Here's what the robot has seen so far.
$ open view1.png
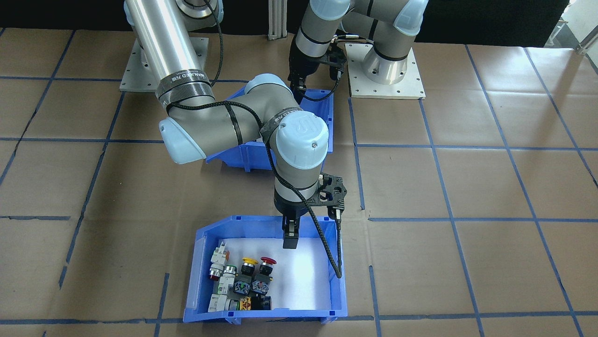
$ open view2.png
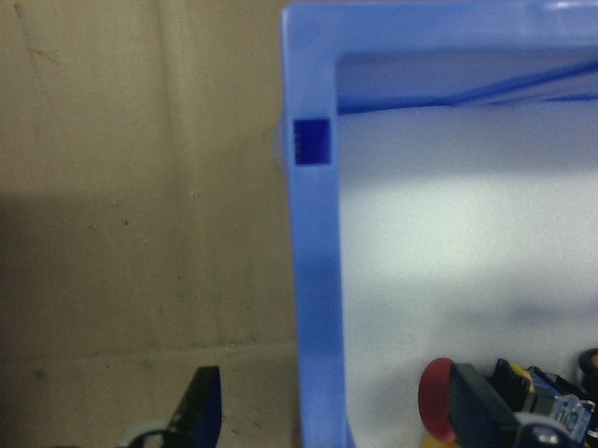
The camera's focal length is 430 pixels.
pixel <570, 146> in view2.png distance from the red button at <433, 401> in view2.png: 15 cm
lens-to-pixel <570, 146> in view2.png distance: 22 cm
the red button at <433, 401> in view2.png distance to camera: 22 cm
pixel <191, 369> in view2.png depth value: 24 cm
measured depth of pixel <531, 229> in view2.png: 23 cm
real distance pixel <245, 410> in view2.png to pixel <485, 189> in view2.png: 18 cm
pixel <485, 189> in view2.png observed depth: 23 cm
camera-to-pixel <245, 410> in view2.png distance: 25 cm
